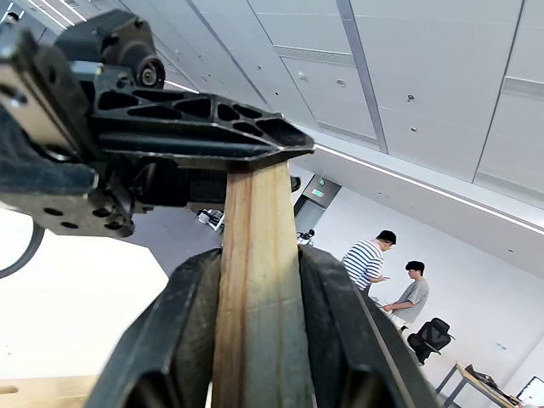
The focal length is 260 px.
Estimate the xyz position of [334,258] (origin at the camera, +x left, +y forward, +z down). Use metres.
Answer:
(-0.022, 0.087, 0.012)

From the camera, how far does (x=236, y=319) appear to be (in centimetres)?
8.0

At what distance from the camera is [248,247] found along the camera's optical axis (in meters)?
0.09

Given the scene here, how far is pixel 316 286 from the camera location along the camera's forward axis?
77 mm

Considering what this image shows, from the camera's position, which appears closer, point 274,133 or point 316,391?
point 316,391

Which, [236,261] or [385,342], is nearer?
[385,342]

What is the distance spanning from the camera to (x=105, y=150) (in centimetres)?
8.7

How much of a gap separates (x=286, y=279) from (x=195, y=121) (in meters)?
0.06

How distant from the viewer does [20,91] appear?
65 millimetres

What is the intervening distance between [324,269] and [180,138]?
0.07 m

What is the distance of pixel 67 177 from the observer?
79 millimetres

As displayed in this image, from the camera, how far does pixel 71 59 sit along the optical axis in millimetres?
118

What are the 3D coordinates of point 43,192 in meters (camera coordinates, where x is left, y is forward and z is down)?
(0.068, 0.077, -0.009)

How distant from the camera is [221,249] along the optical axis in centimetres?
9.3

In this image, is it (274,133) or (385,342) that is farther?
(274,133)

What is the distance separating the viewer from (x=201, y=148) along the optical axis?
90mm

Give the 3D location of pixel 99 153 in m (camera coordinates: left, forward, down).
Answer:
(0.057, 0.086, -0.023)

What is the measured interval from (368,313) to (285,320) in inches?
1.06

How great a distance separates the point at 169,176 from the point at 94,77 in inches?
1.94

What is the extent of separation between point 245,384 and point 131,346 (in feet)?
0.11

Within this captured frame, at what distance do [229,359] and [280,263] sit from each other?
0.03 metres
